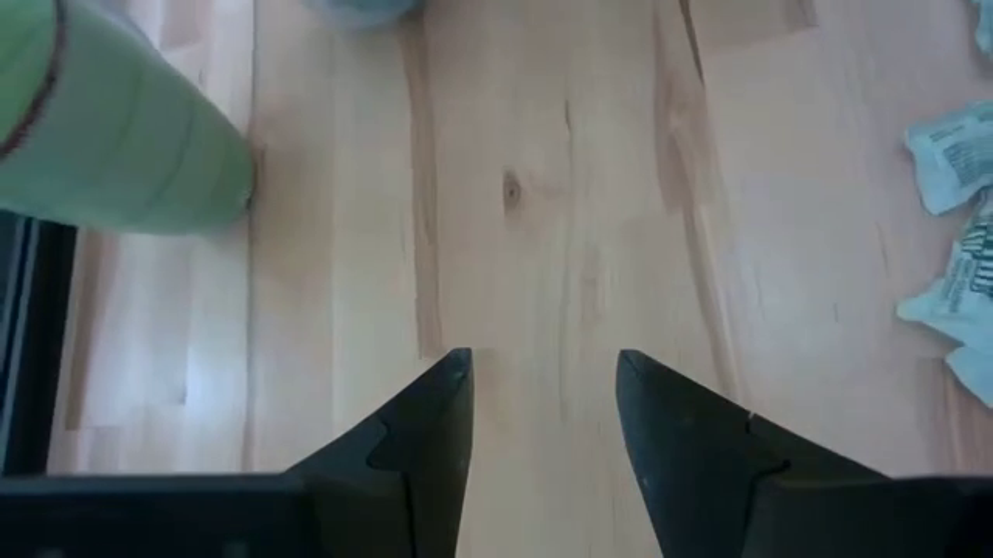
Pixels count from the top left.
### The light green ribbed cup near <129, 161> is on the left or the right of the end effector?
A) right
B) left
B

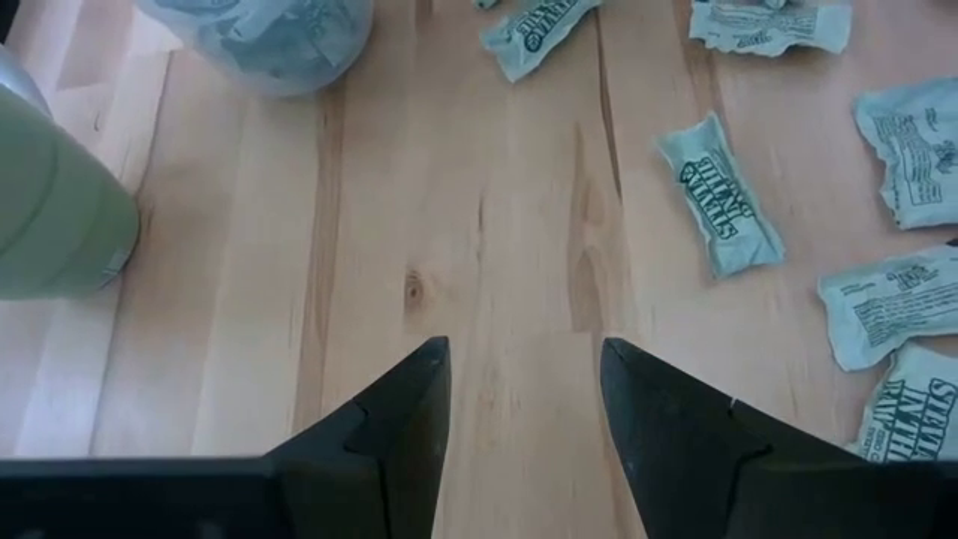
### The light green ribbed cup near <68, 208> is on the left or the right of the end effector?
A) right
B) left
B

